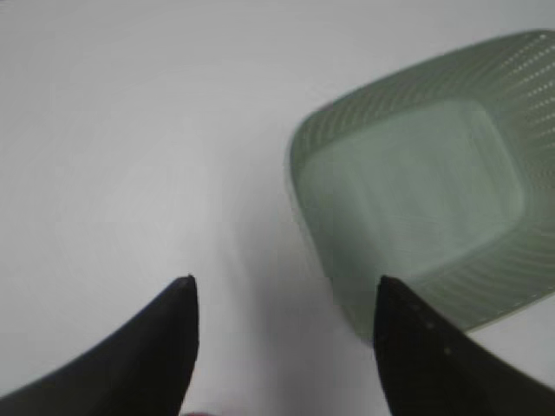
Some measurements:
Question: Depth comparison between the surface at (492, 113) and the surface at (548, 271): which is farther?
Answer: surface at (492, 113)

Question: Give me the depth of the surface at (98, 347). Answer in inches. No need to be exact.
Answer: 3

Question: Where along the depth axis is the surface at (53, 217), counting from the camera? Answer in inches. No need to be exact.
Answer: 12

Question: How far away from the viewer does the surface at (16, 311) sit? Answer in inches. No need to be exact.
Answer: 11

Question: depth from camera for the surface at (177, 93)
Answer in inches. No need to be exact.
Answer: 12

